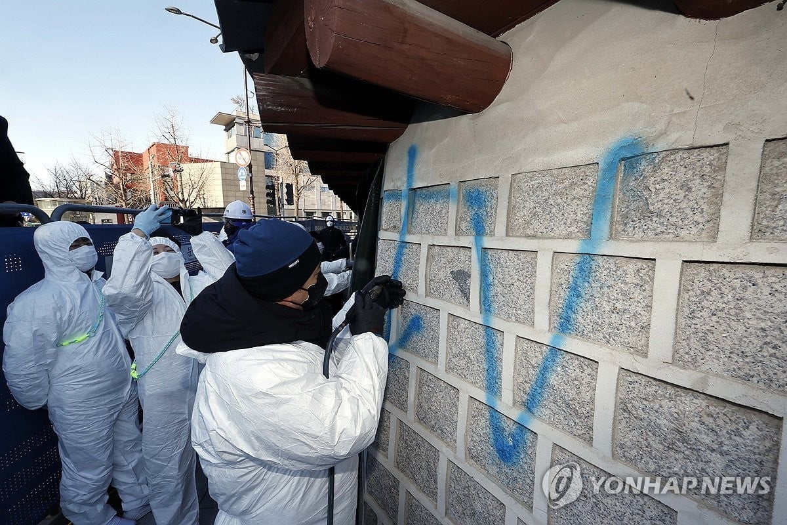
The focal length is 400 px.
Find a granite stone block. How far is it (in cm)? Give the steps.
Location: (670, 195)
Endpoints: (613, 220), (725, 169)
Size in the image = sqrt((725 - 613)^2 + (220 - 169)^2) = 123 px
True size ≈ 31.2 cm
Depth = focal length * true size / size in the image = 400 * 31.2 / 123 = 101.5 cm
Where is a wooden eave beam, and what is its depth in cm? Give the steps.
Location: (330, 107)
Endpoints: (256, 98), (409, 118)
Size in the image = sqrt((409 - 256)^2 + (118 - 98)^2) = 154 px
True size ≈ 63.9 cm
Depth = focal length * true size / size in the image = 400 * 63.9 / 154 = 166.0 cm
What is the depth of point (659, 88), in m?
1.03
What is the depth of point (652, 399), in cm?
105.6
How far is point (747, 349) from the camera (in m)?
0.93
